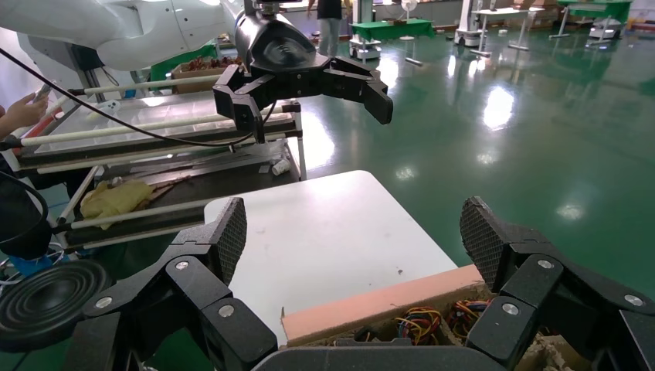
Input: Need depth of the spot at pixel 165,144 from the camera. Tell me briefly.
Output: 135.3 centimeters, roughly.
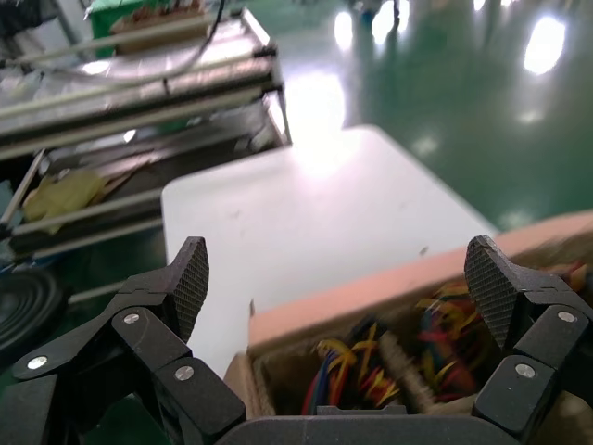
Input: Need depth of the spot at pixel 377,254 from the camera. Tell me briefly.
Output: 73.1 centimeters, roughly.
